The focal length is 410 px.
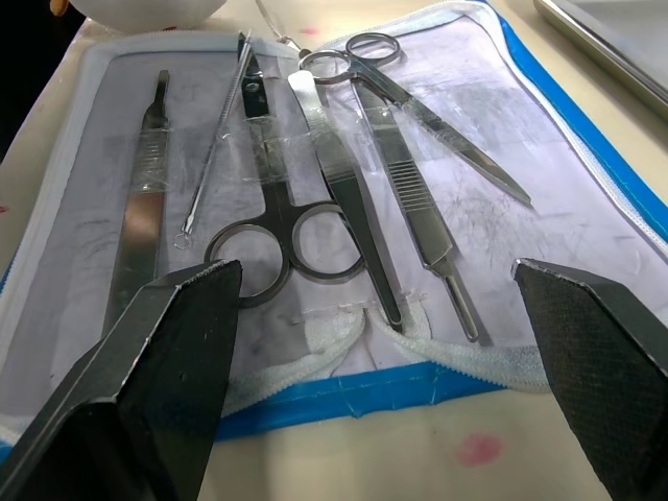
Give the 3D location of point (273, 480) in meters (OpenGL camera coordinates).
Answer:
(-0.013, -0.049, -0.085)

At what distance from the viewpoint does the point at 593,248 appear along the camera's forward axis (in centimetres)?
11.9

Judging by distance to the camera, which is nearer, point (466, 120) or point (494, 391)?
point (494, 391)

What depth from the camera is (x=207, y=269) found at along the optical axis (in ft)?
0.273

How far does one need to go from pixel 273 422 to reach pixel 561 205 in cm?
10.8

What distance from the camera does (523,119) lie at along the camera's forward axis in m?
0.159

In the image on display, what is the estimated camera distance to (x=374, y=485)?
8.6cm

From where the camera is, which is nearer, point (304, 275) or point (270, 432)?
point (270, 432)

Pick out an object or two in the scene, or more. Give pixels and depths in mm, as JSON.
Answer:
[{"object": "thin straight handle", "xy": [141, 209], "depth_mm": 124}]

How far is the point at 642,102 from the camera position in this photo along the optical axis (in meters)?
0.168

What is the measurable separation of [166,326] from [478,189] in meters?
0.107

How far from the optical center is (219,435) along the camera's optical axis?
90 mm

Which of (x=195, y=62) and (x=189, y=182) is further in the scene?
(x=195, y=62)

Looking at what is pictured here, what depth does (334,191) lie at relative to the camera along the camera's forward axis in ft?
0.432

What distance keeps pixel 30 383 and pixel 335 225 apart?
8.5cm

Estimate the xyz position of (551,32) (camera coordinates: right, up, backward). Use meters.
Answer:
(0.116, 0.115, -0.215)

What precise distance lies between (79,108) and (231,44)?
0.230ft

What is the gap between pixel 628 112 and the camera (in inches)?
6.46
